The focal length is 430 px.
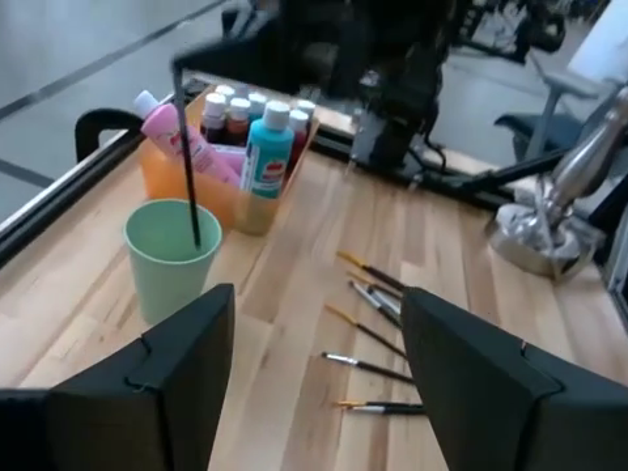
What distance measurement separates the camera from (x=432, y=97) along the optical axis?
654 millimetres

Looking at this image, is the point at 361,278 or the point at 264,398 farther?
the point at 361,278

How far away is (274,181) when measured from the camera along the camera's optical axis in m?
0.489

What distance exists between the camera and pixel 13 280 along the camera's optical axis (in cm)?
39.1

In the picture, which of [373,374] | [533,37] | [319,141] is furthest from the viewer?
[533,37]

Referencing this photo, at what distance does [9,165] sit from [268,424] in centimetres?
190.7

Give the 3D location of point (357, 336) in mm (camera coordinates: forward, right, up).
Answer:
(464, 46, -110)

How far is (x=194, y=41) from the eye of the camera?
11.144ft

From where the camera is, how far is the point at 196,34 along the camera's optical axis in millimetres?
3521

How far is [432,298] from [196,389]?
0.055m

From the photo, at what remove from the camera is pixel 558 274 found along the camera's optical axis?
0.645m

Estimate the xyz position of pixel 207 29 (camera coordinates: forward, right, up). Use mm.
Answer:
(3689, -948, 1825)

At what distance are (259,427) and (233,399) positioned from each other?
33mm

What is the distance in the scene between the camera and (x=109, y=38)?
3.031 meters

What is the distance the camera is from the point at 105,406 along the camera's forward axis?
44 millimetres

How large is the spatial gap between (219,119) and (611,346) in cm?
60.2

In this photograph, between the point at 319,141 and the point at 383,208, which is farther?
the point at 319,141
